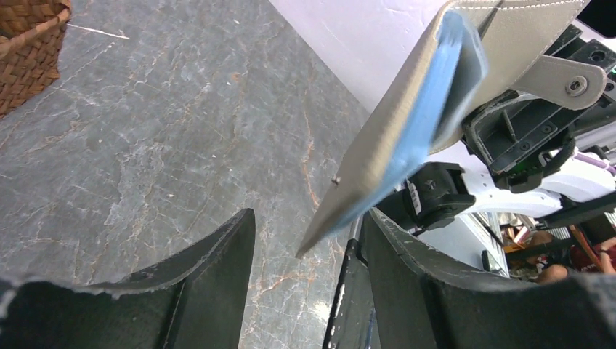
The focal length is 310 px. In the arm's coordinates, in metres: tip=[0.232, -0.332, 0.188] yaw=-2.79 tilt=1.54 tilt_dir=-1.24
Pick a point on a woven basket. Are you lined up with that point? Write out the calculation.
Woven basket: pixel (24, 40)
Where the gripper would land if it went straight down: (171, 299)
Error right in the picture: about -0.153 m
Error up in the picture: about 0.108 m
Picture right, in the arm's axes = (cos(yaw), sin(yaw)) = (cos(-2.79), sin(-2.79)) = (-0.939, -0.344)
Picture up, in the arm's axes = (-sin(yaw), cos(yaw)) = (0.344, -0.939)
Move = error right * picture right + error up * picture up = -0.153 * (-0.939, -0.344) + 0.108 * (0.344, -0.939) = (0.181, -0.049) m
New position = tip + move = (0.232, -0.332) + (0.181, -0.049) = (0.413, -0.381) m
Length of the move = sqrt(0.181^2 + (-0.049)^2) = 0.188 m
Lined up (within 0.02 m)? 0.188 >= 0.02, so no
